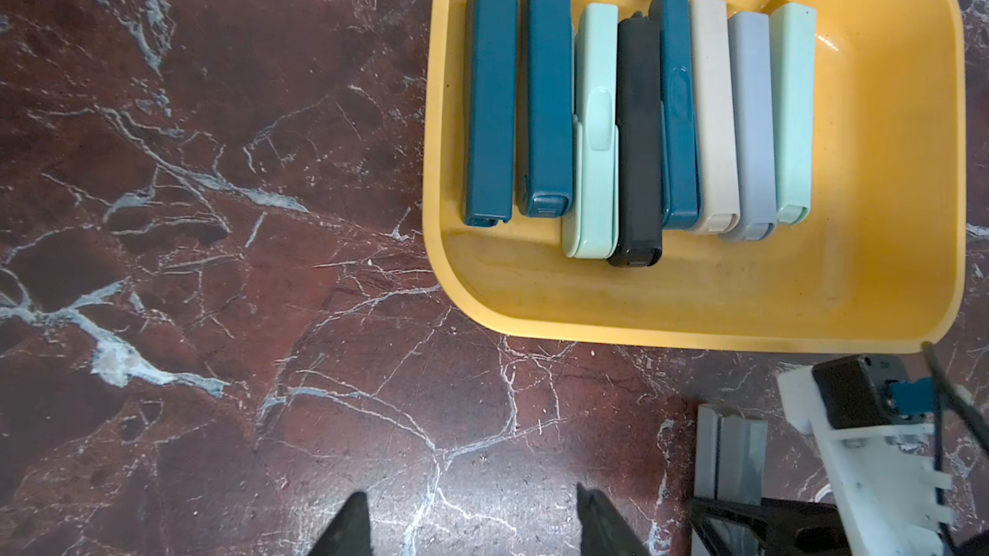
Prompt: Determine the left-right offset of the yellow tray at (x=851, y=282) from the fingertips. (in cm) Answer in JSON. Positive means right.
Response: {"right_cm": 29.1}

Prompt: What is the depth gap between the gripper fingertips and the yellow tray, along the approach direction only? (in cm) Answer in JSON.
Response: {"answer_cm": 22.4}

